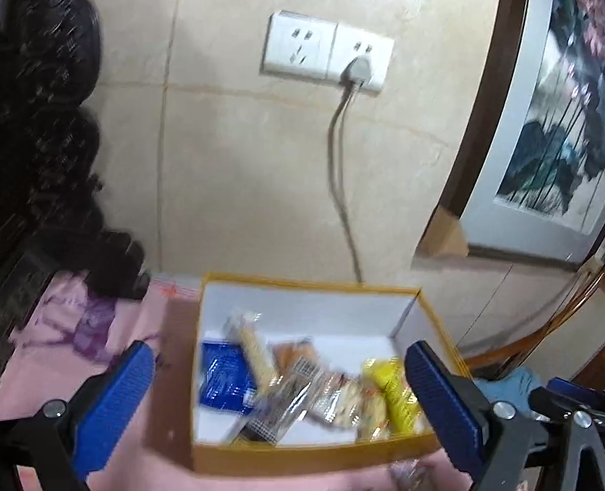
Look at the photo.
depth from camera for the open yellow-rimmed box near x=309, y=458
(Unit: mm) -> 253
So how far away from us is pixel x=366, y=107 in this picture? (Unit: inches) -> 17.0
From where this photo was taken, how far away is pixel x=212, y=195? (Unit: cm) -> 47.6
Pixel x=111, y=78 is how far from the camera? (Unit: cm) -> 34.5
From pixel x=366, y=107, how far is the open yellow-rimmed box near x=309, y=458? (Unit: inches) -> 17.7
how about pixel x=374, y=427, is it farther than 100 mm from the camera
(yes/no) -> Yes.
